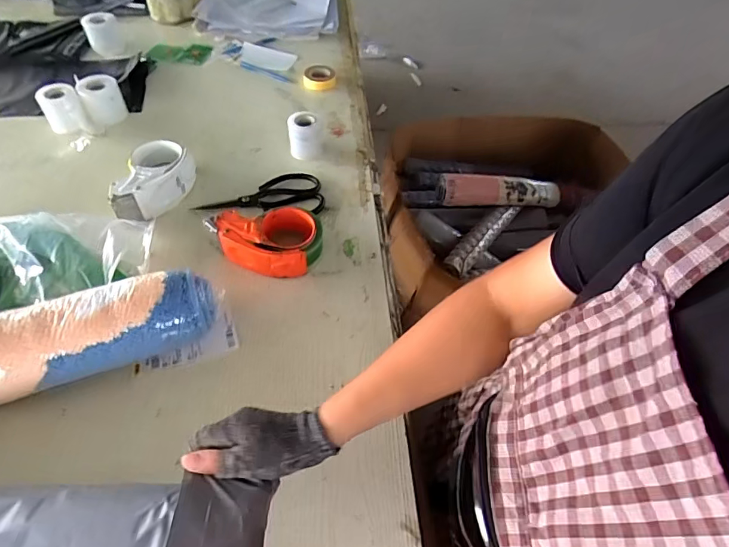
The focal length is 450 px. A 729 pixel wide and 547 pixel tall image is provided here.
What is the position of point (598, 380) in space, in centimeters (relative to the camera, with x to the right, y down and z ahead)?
(13.4, 6.1, 25.7)

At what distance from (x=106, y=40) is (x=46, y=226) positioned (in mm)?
514

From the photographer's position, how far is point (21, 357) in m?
0.477

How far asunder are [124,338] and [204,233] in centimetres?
22.4

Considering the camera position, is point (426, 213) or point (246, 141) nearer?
point (246, 141)

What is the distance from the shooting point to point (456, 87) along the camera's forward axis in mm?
1869

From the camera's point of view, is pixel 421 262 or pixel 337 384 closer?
pixel 337 384

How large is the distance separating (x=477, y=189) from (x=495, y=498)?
0.965 m

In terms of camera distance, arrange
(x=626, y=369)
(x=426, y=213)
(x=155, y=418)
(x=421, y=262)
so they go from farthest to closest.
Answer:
(x=426, y=213), (x=421, y=262), (x=155, y=418), (x=626, y=369)

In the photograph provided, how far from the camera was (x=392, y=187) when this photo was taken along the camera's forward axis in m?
1.184

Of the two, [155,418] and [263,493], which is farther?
[155,418]

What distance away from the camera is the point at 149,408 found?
54.1cm

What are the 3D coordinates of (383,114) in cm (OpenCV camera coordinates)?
(8.4, -71.4, 201.8)

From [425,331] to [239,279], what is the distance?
0.322 m

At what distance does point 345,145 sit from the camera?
0.825 meters

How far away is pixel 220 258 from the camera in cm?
66.3

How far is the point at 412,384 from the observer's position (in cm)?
42.3

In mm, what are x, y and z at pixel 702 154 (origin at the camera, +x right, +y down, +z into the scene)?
(174, -61, 232)

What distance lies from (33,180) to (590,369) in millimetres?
851

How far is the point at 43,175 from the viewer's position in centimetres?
74.4

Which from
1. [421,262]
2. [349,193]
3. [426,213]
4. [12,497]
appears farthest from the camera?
[426,213]

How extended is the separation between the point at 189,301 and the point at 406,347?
273 mm

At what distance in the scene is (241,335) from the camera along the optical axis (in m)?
0.598
